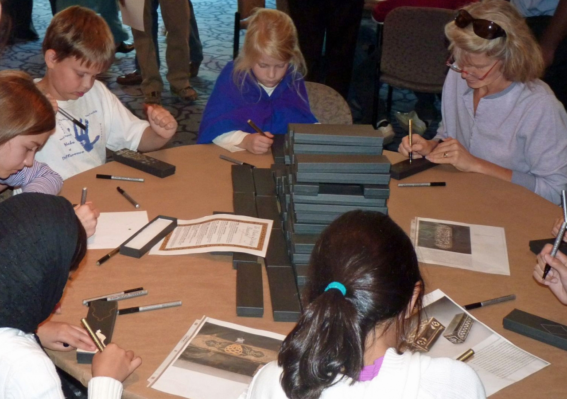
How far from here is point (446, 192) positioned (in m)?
1.94

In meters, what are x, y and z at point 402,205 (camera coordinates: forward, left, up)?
(1.84, -0.38, -0.02)

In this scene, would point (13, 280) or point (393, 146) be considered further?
point (393, 146)

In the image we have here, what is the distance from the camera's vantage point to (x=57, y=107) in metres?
2.03

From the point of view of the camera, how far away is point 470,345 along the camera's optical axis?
4.19ft

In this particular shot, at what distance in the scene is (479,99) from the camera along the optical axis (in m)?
2.24

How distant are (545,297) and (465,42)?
99cm

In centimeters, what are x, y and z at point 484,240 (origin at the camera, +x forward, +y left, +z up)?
(168, -58, -12)

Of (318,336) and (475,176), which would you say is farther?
(475,176)

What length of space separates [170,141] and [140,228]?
88.4 inches

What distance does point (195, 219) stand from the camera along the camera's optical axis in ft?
5.51

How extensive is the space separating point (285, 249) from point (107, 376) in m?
0.59

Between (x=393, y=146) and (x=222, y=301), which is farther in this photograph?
(x=393, y=146)

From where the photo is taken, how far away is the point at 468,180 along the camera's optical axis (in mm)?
2018

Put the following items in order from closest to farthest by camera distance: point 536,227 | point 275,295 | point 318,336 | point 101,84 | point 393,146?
point 318,336, point 275,295, point 536,227, point 101,84, point 393,146

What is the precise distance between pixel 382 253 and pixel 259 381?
1.02 ft

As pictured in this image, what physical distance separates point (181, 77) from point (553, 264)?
353cm

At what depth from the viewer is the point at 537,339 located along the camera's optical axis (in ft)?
4.31

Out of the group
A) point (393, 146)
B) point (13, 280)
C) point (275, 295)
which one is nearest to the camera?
point (13, 280)

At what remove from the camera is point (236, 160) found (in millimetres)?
2066

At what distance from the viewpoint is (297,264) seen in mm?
1431

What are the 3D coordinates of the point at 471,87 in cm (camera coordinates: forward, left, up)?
(216, -70, 42)

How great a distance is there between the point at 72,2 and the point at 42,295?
174 inches
